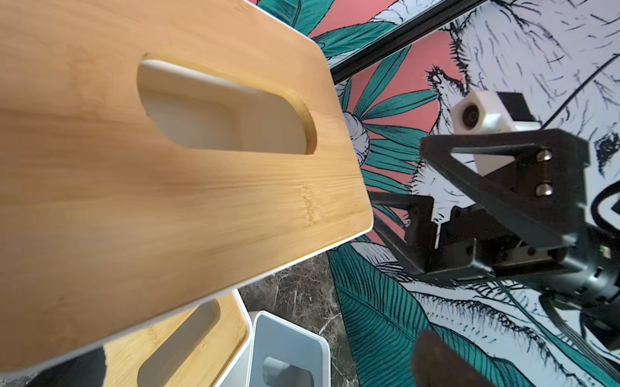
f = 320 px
The camera depth at point (200, 266) is 100 mm.
From where the picture was taken, point (218, 288) is about 105 mm away.
The camera sees point (204, 206) at a depth of 107 mm.
In camera coordinates, point (123, 306) has a depth of 76 mm.
Of point (98, 83) and point (12, 144), the one in front from the camera's view is point (12, 144).
From the lens, point (72, 164) is about 74 mm away.
